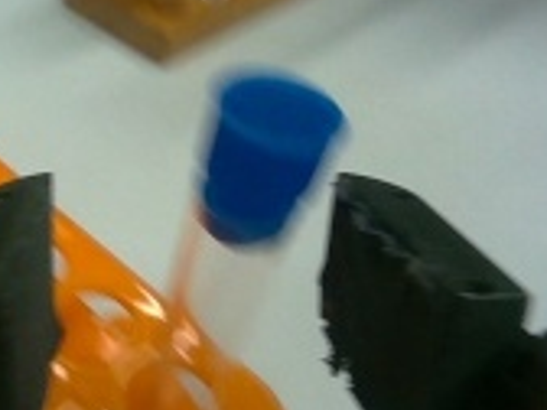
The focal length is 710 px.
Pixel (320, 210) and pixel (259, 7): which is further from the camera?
pixel (259, 7)
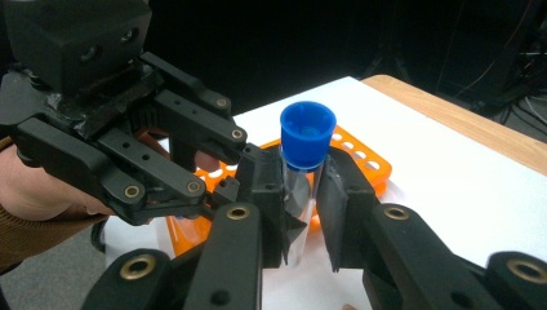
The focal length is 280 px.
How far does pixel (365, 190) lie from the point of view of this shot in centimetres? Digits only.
7.2
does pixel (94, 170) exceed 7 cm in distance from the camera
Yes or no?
Yes.
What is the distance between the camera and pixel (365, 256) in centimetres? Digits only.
7.5
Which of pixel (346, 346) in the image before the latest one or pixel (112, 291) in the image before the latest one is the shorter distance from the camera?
pixel (346, 346) in the image before the latest one
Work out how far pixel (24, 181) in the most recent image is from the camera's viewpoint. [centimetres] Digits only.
15.3
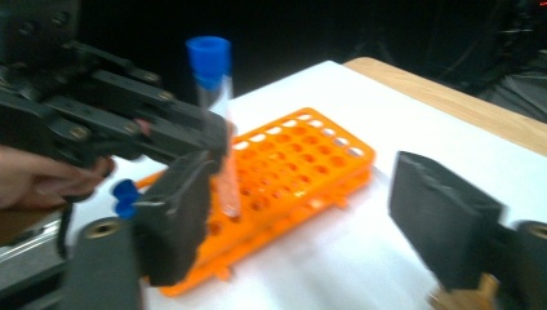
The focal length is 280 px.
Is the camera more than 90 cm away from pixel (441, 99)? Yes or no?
No.
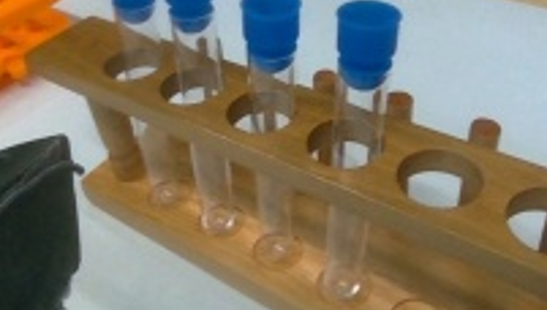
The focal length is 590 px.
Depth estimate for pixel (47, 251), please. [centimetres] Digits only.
7.9
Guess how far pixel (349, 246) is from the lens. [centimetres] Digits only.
19.9
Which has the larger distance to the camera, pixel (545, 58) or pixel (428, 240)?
pixel (545, 58)
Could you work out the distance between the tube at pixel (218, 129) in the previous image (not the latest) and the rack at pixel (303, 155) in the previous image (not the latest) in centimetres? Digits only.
17.1
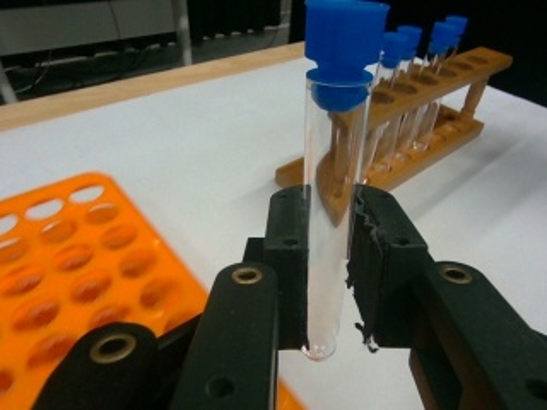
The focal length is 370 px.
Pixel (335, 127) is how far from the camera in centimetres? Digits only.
6.9
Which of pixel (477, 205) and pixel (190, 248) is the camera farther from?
pixel (477, 205)
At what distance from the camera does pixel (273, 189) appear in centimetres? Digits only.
30.9
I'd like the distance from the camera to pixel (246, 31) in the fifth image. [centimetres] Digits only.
250.9
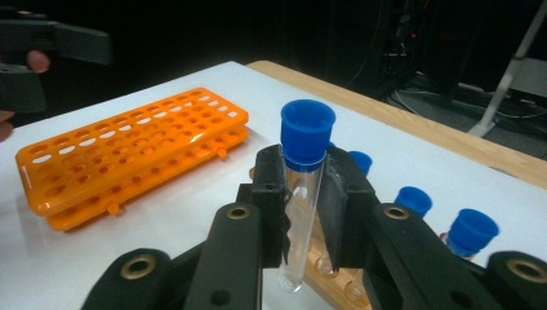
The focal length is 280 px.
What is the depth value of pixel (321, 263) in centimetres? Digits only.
23.0
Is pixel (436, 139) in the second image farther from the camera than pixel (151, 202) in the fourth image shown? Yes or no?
Yes.
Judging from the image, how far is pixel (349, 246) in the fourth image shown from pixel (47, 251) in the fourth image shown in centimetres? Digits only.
13.3
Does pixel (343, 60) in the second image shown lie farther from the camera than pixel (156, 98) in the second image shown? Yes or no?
Yes.
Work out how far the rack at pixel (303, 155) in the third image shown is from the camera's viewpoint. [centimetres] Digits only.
30.0
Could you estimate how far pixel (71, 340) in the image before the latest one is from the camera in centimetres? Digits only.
15.3
